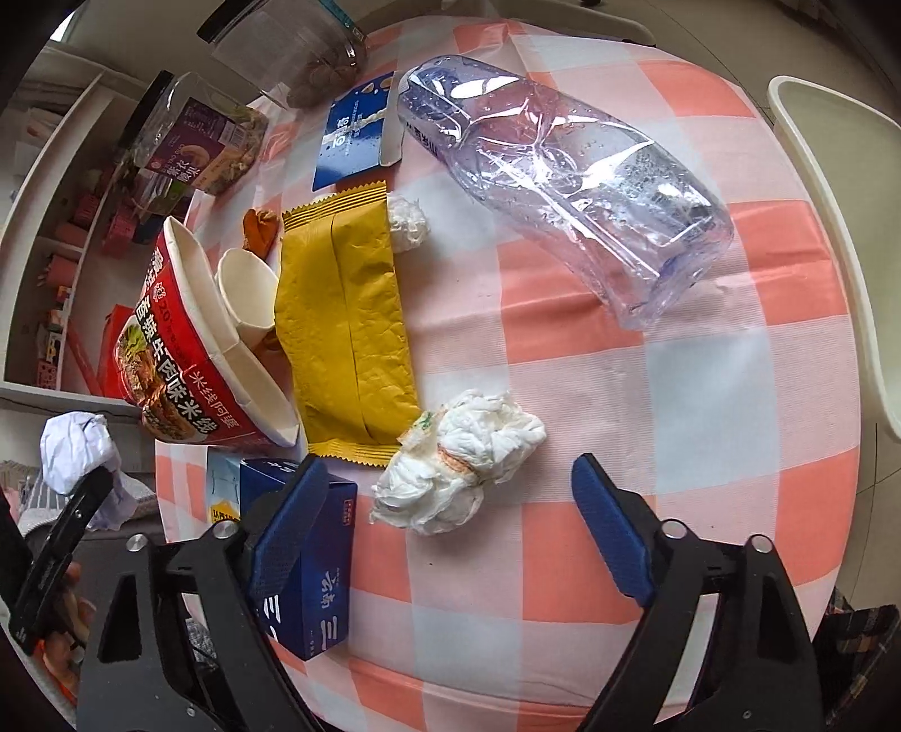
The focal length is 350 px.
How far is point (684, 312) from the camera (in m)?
0.110
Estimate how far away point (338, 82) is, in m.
0.224
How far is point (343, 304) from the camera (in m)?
0.152
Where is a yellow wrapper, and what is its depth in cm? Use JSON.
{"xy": [339, 318], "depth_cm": 15.2}
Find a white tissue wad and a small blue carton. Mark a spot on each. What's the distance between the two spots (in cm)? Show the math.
White tissue wad: at (473, 443), depth ≈ 11.0 cm
Small blue carton: at (304, 616), depth ≈ 12.8 cm
Gap in the image plane ≈ 12.6 cm
Depth gap = 12.8 − 11.0 = 1.8 cm
Straight-line distance = √(gap in the image plane² + depth gap²) = √(12.6² + 1.8²) = 12.7 cm
